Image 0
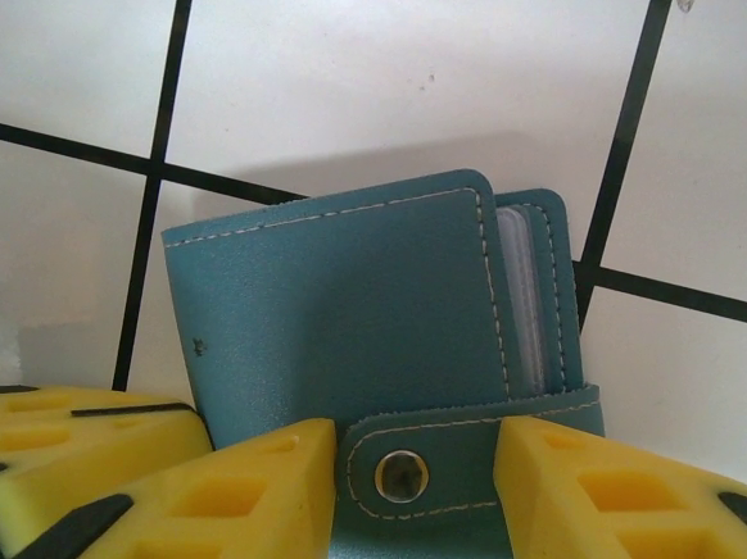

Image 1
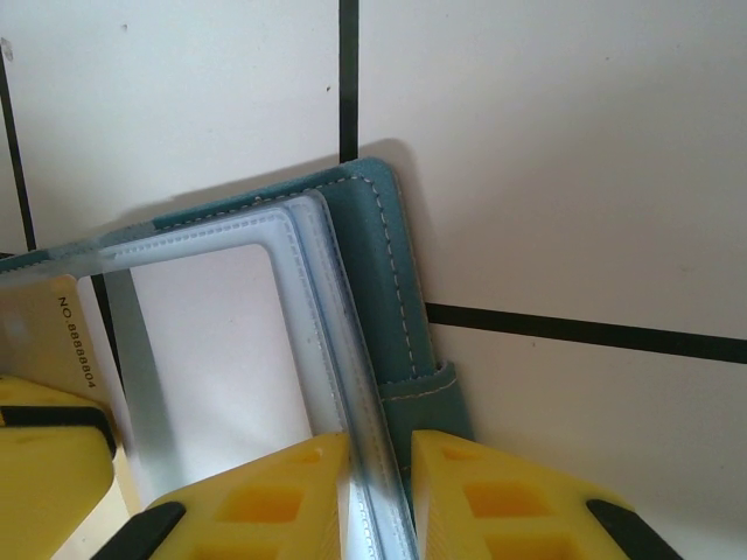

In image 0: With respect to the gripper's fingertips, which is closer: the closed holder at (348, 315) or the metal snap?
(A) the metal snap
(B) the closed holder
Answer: (A)
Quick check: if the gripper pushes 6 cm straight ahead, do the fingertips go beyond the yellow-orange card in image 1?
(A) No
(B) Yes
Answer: (B)
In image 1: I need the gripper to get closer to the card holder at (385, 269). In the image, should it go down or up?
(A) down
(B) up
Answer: (B)
